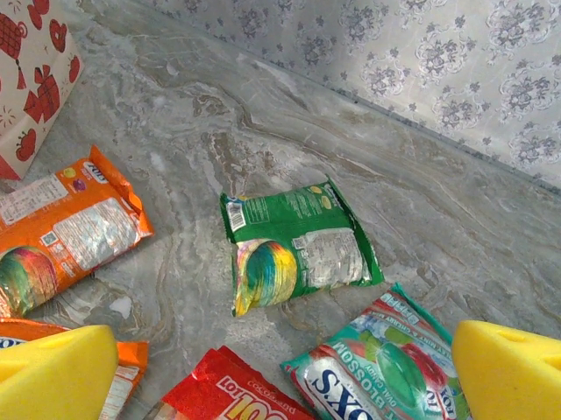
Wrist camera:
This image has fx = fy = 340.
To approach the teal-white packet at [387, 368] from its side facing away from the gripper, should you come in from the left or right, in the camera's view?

right

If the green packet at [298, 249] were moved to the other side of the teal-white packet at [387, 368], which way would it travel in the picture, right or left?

right

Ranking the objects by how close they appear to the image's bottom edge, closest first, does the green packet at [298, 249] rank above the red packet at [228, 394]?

no

